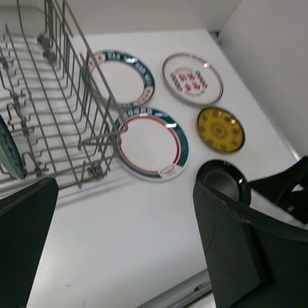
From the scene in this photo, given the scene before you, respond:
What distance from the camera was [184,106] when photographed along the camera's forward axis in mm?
725

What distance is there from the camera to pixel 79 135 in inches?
22.06

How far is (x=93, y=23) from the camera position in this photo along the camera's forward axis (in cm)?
69.3

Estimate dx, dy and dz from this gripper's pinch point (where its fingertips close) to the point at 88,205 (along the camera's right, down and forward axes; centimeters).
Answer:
(-11.7, 8.6, 35.8)

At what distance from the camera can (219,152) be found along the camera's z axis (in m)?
0.691

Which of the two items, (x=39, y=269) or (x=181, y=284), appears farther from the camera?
(x=181, y=284)

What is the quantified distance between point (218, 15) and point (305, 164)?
2.297ft

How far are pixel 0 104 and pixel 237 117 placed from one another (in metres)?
0.639

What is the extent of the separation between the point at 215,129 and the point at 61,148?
422mm

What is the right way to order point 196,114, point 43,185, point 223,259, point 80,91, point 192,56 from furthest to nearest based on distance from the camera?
point 192,56 → point 196,114 → point 80,91 → point 43,185 → point 223,259

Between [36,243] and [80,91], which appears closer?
[36,243]

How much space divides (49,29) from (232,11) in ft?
2.160

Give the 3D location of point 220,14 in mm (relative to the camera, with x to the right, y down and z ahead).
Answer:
(233, -492, 907)

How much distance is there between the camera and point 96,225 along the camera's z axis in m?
0.494

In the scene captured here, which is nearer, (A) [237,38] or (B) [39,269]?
(B) [39,269]

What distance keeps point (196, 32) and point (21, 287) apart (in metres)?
0.972

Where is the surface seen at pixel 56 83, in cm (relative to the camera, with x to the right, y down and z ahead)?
(-24.1, -17.4, 60.8)

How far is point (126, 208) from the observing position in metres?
0.531

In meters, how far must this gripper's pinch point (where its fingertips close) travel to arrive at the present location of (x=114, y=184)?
0.405

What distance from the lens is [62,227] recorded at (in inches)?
18.49

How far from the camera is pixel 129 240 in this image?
50.4 cm

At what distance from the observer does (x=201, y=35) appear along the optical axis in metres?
0.913

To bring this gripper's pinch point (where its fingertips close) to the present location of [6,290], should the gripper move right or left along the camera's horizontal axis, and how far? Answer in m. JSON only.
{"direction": "left", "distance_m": 0.038}

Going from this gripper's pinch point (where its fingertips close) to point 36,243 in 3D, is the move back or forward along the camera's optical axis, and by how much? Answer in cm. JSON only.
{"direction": "back", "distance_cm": 3.1}

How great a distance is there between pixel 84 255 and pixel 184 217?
0.230m

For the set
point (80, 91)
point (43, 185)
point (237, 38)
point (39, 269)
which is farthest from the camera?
point (237, 38)

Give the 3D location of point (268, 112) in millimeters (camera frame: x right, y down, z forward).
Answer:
(376, -138, 859)
